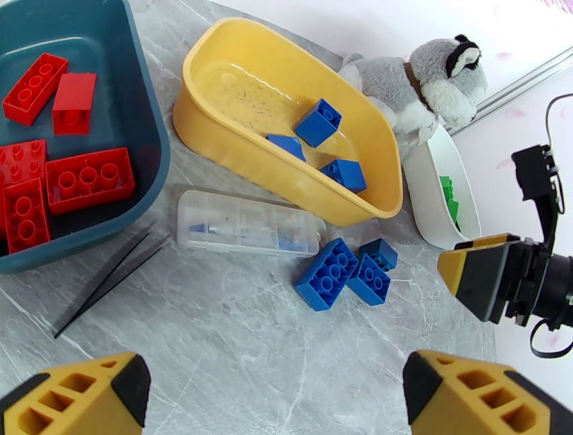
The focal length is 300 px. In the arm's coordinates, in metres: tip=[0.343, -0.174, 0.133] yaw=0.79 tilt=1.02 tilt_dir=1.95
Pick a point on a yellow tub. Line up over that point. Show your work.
Yellow tub: pixel (251, 82)
Where the gripper would land: (181, 356)
Error right in the picture ≈ 0.039 m
Error up in the picture ≈ 0.283 m
Picture right, in the arm's axes = (cos(yaw), sin(yaw)) = (cos(0.79), sin(0.79)) = (0.704, 0.710)
Picture up, in the arm's axes = (-sin(yaw), cos(yaw)) = (-0.710, 0.704)
Move = error right × picture right + error up × picture up = 0.039 × (0.704, 0.710) + 0.283 × (-0.710, 0.704) = (-0.173, 0.227) m
New position = tip + move = (0.343, -0.174) + (-0.173, 0.227) = (0.170, 0.053) m
Length of the move = √((-0.173)² + 0.227²) = 0.285 m
Already lined up (within 0.02 m)? 0.285 ≥ 0.02, so no
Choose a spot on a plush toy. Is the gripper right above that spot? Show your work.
Plush toy: pixel (443, 82)
Where the gripper would land: (181, 356)
Error right in the picture ≈ 0.205 m
Error up in the picture ≈ 0.271 m
Picture right, in the arm's axes = (cos(yaw), sin(yaw)) = (cos(0.79), sin(0.79)) = (0.704, 0.710)
Picture up, in the arm's axes = (-sin(yaw), cos(yaw)) = (-0.710, 0.704)
Move = error right × picture right + error up × picture up = 0.205 × (0.704, 0.710) + 0.271 × (-0.710, 0.704) = (-0.048, 0.336) m
New position = tip + move = (0.343, -0.174) + (-0.048, 0.336) = (0.295, 0.162) m
Length of the move = √((-0.048)² + 0.336²) = 0.339 m
Lined up (within 0.02 m)? 0.339 ≥ 0.02, so no
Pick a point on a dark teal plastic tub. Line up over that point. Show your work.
Dark teal plastic tub: pixel (92, 33)
Where the gripper would land: (181, 356)
Error right in the picture ≈ -0.152 m
Error up in the picture ≈ 0.262 m
Picture right, in the arm's axes = (cos(yaw), sin(yaw)) = (cos(0.79), sin(0.79)) = (0.704, 0.710)
Picture up, in the arm's axes = (-sin(yaw), cos(yaw)) = (-0.710, 0.704)
Move = error right × picture right + error up × picture up = -0.152 × (0.704, 0.710) + 0.262 × (-0.710, 0.704) = (-0.293, 0.077) m
New position = tip + move = (0.343, -0.174) + (-0.293, 0.077) = (0.050, -0.097) m
Length of the move = √((-0.293)² + 0.077²) = 0.303 m
Already lined up (within 0.02 m)? 0.303 ≥ 0.02, so no
